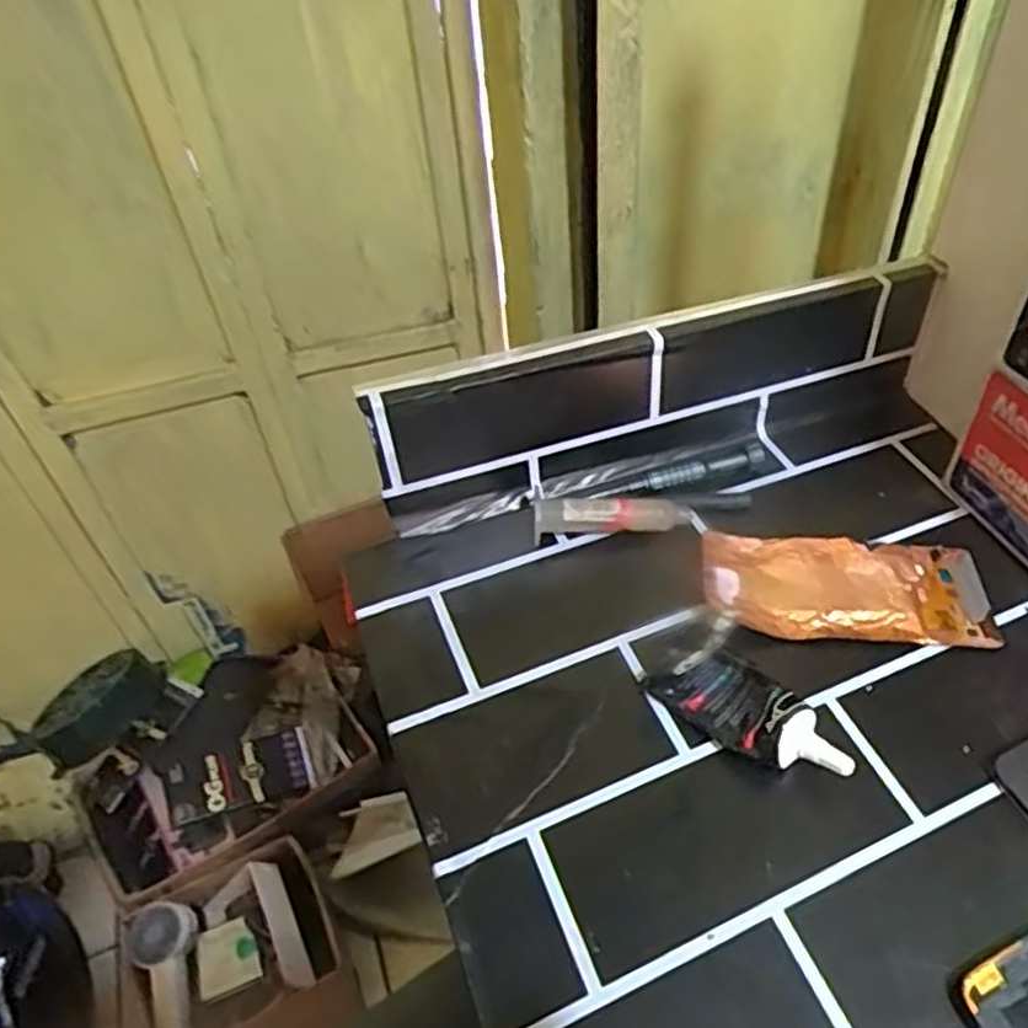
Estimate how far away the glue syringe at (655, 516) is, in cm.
46.0
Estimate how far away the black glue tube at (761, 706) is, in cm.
37.3
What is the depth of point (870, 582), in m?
0.431
